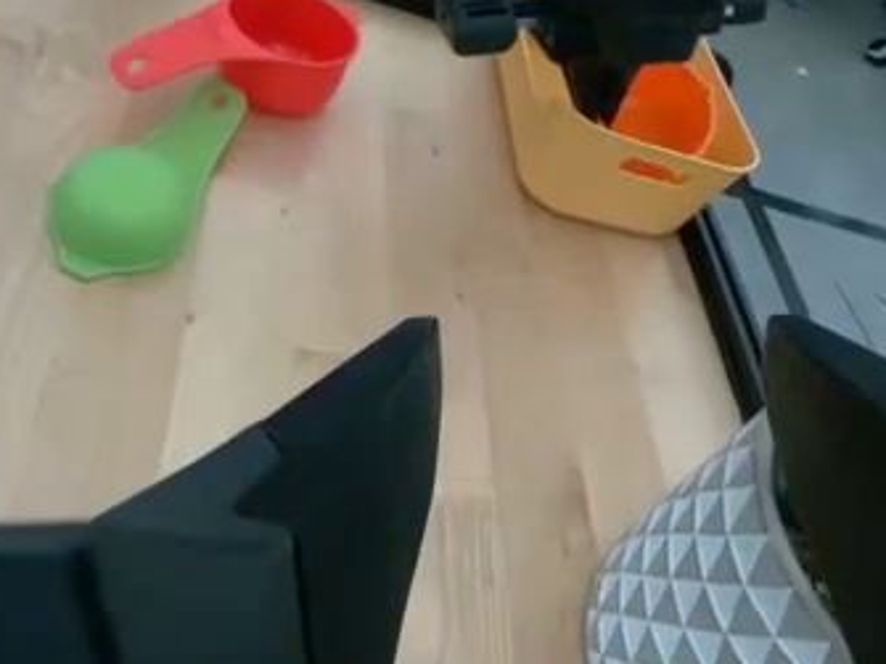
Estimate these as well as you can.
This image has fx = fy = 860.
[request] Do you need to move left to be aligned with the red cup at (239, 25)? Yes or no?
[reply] Yes
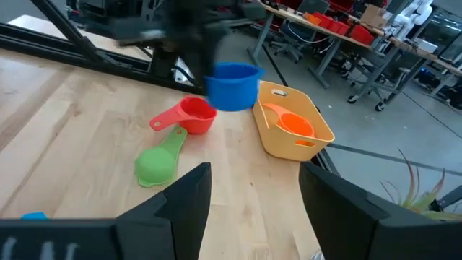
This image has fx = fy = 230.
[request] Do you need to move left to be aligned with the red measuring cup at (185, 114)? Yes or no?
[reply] Yes
